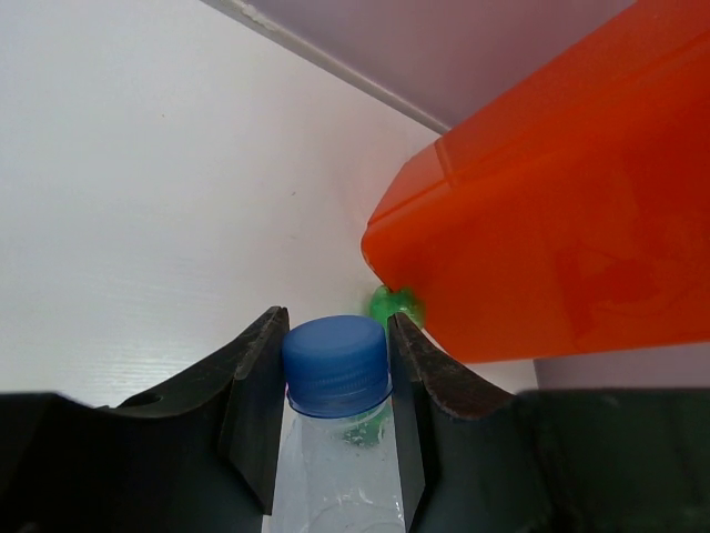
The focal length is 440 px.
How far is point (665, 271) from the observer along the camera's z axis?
0.341 meters

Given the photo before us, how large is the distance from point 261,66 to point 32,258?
0.306 m

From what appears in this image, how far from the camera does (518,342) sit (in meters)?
0.471

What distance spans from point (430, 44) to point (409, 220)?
0.943 feet

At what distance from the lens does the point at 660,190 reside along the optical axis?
0.990 ft

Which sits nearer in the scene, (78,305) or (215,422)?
(215,422)

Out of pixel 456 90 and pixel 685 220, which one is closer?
pixel 685 220

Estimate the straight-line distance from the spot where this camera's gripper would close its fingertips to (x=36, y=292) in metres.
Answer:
0.237

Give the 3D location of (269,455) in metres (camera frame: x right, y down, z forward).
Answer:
(-0.023, 0.048, 0.113)

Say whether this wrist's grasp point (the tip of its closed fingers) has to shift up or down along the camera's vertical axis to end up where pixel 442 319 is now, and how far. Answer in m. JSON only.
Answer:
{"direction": "down", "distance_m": 0.037}

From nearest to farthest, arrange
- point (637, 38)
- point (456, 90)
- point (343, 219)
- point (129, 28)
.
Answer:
point (637, 38) < point (129, 28) < point (343, 219) < point (456, 90)

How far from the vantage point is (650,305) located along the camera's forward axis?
371 mm

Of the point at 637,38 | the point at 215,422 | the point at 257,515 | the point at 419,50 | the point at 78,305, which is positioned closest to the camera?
the point at 215,422

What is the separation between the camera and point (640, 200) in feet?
1.025

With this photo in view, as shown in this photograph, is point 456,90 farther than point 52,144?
Yes

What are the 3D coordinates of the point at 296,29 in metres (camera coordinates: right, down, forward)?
(-0.076, -0.301, 0.534)

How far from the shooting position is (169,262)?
33.9cm

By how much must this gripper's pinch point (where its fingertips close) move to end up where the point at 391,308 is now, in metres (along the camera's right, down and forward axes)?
(0.039, 0.019, 0.289)

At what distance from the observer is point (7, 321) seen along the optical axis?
26.2 cm

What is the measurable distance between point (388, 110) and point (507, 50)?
0.179 meters

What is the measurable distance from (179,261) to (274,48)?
0.952 feet

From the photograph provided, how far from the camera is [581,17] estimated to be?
1.795ft

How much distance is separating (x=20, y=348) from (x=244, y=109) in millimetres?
287

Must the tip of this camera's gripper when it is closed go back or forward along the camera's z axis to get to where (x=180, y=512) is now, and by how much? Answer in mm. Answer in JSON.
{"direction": "back", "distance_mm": 84}

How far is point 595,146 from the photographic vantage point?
12.00 inches

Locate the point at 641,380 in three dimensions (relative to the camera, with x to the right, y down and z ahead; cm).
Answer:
(41.4, 15.7, 62.7)

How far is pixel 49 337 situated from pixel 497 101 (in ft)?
1.641
